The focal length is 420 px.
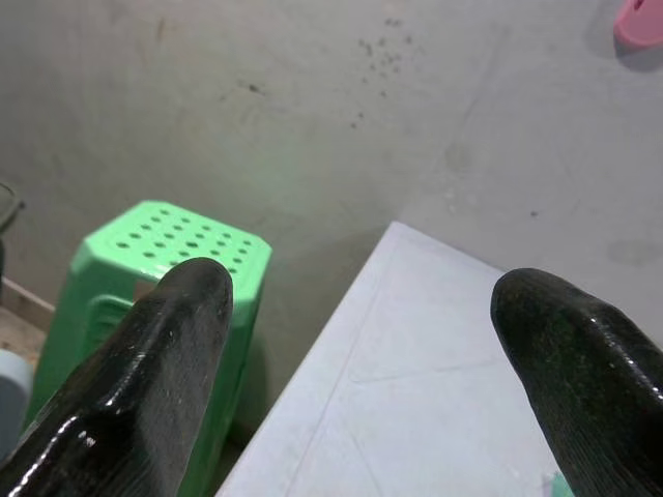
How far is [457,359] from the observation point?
0.395 m

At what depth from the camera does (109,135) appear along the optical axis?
2.946 feet

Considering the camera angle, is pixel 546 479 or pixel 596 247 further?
pixel 596 247

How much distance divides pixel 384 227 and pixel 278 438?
0.641 m

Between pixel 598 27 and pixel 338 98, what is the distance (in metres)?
0.458

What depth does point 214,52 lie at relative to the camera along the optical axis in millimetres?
816

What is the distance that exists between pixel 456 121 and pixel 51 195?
925 mm

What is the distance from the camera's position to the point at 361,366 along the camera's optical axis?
319 mm

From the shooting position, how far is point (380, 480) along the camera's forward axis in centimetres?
22.8

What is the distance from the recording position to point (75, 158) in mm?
934

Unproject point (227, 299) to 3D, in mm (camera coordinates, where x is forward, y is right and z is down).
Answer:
(98, -26, 13)

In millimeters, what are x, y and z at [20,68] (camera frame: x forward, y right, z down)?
(910, -695, -387)

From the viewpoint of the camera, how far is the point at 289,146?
833 millimetres

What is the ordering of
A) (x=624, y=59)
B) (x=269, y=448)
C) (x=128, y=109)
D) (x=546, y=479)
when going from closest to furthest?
(x=269, y=448), (x=546, y=479), (x=624, y=59), (x=128, y=109)

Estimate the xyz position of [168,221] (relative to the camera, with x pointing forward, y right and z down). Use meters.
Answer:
(0.717, -0.290, -0.042)

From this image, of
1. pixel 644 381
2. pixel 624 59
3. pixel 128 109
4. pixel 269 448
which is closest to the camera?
pixel 644 381

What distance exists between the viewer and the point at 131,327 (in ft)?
0.218

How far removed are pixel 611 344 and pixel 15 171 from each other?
4.080 feet

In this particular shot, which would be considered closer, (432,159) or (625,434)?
(625,434)

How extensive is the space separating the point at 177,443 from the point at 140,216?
0.698m

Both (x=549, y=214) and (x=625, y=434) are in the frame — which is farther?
(x=549, y=214)

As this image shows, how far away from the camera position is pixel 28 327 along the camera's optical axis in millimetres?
1133

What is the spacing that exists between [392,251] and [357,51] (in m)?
0.394
